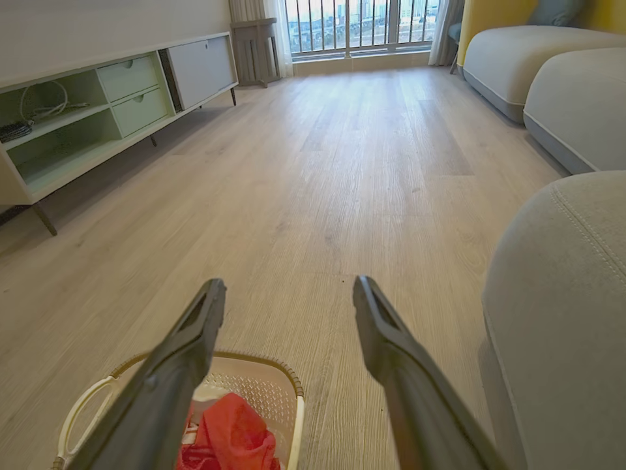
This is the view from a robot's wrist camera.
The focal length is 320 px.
Prompt: Which is nearer to the camera, would you say: the point at (619, 54) or the point at (501, 104)?
Response: the point at (619, 54)

Prompt: Find the distance between the point at (285, 39) and the camera.
Response: about 3.65 m

Prompt: Which is nearer in depth, the point at (297, 117) or the point at (478, 174)?
Response: the point at (478, 174)

Prompt: Please tell me the depth of the point at (85, 155) as seen from the camera.
Response: about 1.31 m

Prompt: 0.5 m — is the point at (19, 198) closer than that to the camera? Answer yes or no.
Response: no

